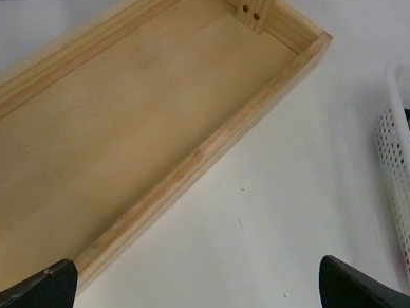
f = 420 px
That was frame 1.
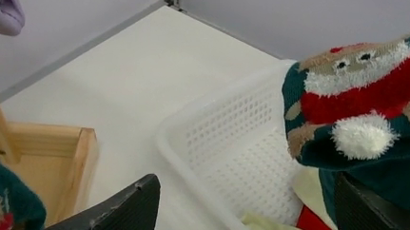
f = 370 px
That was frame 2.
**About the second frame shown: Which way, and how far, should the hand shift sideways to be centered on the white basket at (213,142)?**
Maybe 44 mm left.

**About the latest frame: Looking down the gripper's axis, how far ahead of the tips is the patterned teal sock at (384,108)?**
About 14 mm along the axis.

